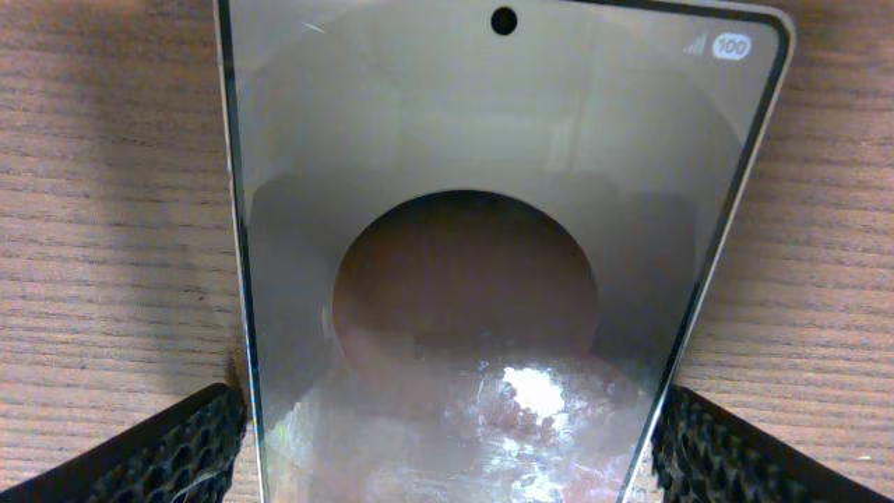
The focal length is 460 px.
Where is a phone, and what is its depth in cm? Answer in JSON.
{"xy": [492, 148], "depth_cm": 6.7}
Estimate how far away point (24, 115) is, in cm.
7.3
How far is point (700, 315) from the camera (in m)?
0.088
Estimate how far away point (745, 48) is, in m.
0.061
